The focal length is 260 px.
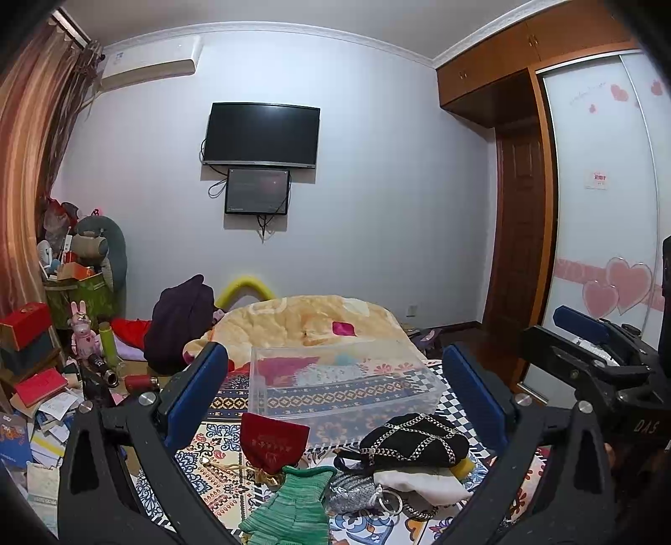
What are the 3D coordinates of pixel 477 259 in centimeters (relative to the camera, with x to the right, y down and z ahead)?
(133.2, -10.5, 216.5)

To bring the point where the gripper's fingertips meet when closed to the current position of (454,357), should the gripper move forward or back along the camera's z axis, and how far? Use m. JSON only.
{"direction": "back", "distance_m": 0.031}

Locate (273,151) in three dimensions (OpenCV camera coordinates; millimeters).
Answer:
(-389, -739, 1445)

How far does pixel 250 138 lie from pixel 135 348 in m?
1.32

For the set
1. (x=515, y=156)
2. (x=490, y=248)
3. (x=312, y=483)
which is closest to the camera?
(x=312, y=483)

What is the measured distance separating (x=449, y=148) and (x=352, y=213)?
1090 millimetres

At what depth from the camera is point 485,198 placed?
208.3 cm

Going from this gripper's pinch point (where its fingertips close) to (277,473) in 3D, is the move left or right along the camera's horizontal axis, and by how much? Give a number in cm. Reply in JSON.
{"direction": "left", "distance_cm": 6.2}

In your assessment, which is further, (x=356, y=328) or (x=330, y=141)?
(x=330, y=141)

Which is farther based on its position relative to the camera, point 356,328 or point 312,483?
point 356,328

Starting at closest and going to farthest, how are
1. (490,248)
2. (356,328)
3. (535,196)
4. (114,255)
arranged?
(356,328) < (114,255) < (535,196) < (490,248)

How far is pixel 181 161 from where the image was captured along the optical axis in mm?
1345

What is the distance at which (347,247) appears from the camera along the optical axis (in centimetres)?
177.7

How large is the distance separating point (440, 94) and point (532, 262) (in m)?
1.64

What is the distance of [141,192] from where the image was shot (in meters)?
1.29

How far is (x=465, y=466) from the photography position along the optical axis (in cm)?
19.3

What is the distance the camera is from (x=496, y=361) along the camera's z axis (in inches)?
67.21

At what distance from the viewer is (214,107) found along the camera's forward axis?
4.173 ft

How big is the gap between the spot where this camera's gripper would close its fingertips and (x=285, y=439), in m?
0.18

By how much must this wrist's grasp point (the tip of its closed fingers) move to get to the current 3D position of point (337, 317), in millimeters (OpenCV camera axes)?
(7, 140, 824)

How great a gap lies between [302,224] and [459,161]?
1.48 meters

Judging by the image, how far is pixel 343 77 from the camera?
1526 mm

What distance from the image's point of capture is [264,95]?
141.0 centimetres

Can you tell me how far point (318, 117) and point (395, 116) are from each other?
64.2 centimetres

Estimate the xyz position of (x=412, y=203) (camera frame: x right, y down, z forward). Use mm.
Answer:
(584, -516, 1857)

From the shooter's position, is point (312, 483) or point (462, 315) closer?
point (312, 483)

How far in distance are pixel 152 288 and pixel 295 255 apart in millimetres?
1033
